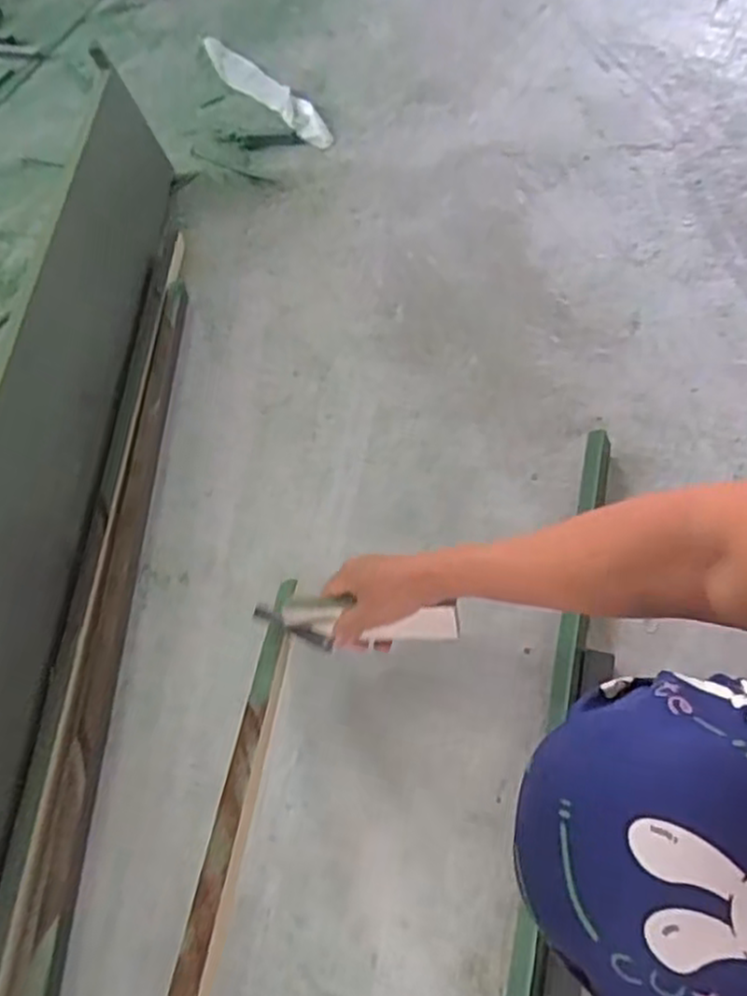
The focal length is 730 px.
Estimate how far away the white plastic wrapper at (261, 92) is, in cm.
115.3
